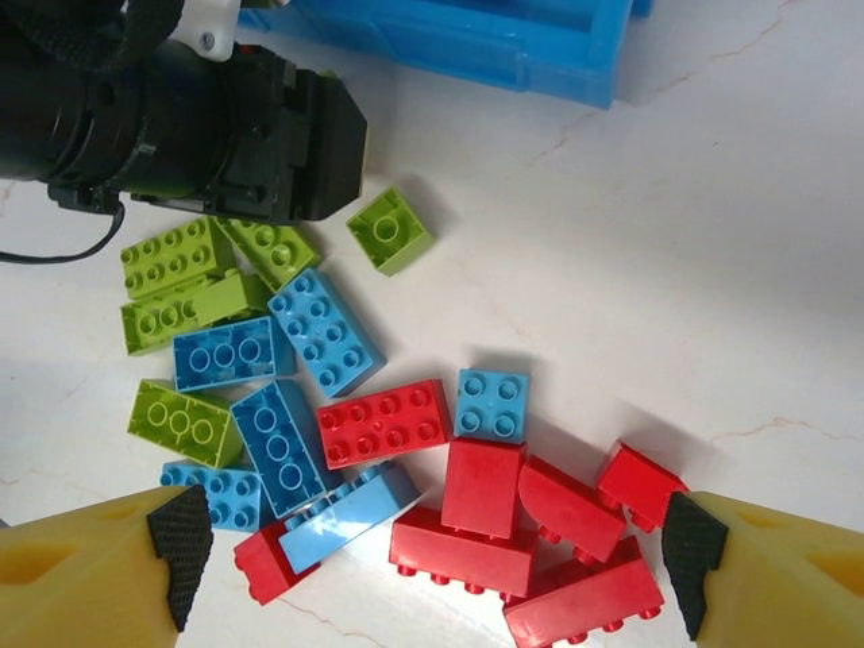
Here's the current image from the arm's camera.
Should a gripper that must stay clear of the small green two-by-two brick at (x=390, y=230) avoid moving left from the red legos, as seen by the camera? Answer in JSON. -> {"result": "yes"}
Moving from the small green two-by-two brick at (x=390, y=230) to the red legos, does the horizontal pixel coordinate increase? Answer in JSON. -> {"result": "yes"}
